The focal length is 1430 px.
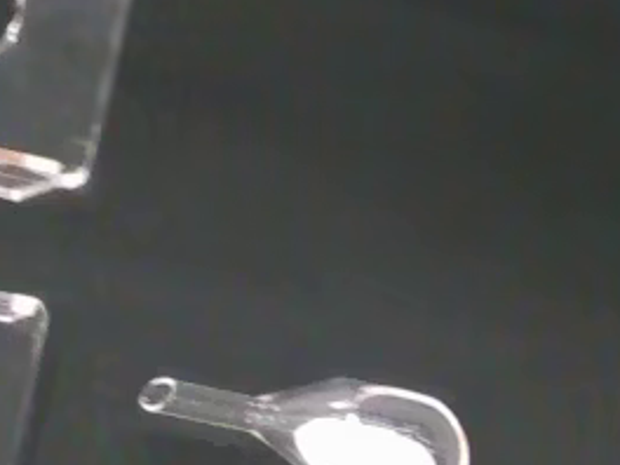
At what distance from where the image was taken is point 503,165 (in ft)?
1.807

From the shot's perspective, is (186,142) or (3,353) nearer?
(3,353)

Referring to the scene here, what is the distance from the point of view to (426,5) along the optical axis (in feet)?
1.931

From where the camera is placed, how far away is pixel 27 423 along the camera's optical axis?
0.438 meters

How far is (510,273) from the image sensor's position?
52.3 cm

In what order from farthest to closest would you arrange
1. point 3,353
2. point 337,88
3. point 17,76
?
point 337,88, point 3,353, point 17,76

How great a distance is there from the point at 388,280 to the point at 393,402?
0.192ft

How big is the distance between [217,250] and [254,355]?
4.2 centimetres

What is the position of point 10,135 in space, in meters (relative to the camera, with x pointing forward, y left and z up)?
(0.270, 0.056, 0.018)

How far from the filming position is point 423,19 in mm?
584

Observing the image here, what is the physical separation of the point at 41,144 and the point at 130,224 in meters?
0.220

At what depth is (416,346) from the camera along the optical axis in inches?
19.42

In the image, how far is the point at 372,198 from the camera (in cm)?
52.4

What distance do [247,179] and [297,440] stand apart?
4.15 inches

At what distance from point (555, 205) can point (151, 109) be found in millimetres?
157

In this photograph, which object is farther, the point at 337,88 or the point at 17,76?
the point at 337,88

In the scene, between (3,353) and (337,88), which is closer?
(3,353)

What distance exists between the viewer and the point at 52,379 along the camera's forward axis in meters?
0.449

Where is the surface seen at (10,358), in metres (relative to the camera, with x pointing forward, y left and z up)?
(0.449, 0.093, -0.039)

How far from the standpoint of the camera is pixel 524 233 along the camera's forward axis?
535 millimetres

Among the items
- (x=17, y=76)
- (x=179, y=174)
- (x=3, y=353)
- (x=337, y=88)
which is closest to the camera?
(x=17, y=76)

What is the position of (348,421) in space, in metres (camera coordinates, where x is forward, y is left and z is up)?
(0.457, -0.012, -0.061)

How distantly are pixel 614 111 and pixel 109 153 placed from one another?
0.696 ft
